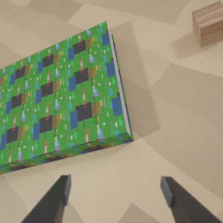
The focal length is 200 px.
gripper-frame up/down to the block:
Up by 9.3 centimetres.
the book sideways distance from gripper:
Left by 7.7 centimetres.
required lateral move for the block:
Right.
